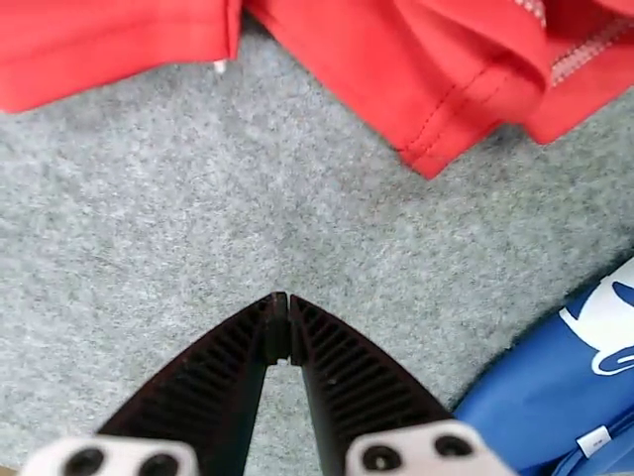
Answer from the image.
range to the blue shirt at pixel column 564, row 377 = 18.2cm.
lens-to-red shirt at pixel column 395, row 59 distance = 13.1cm.
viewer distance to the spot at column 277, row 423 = 23.4cm.
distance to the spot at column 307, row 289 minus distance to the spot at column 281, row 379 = -2.9cm.
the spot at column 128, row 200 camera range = 16.5cm.
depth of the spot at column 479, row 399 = 20.2cm.
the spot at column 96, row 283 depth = 18.5cm.
